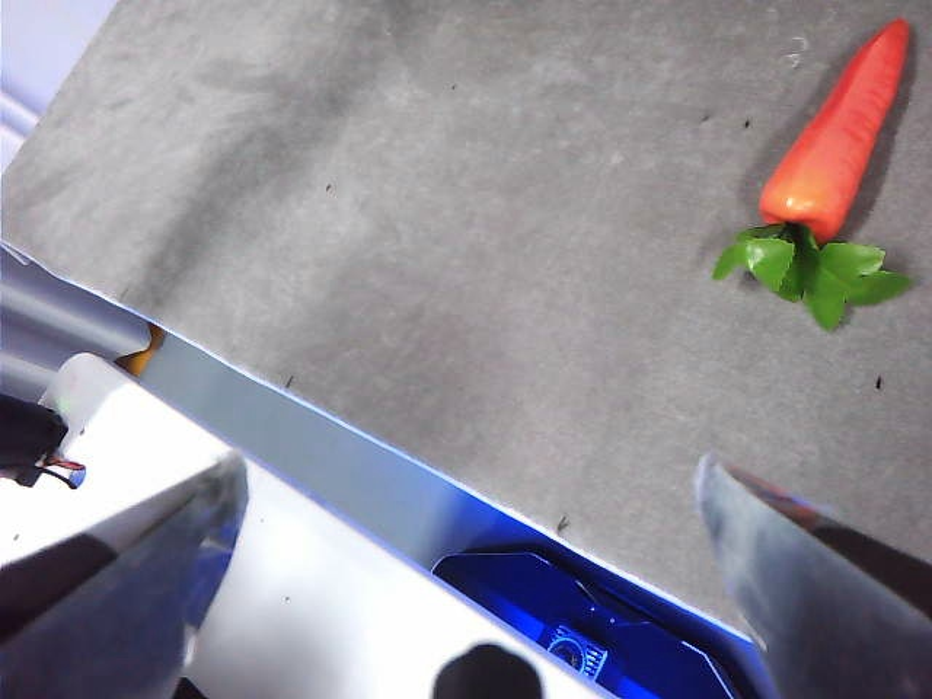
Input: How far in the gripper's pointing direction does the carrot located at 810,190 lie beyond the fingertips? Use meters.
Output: 0.198 m
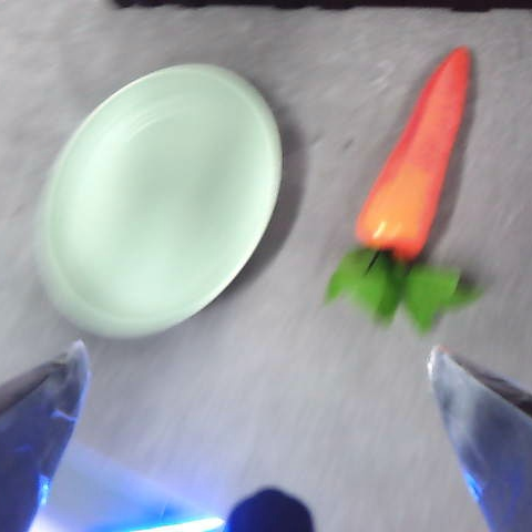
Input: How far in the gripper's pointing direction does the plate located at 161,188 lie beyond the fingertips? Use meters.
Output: 0.273 m
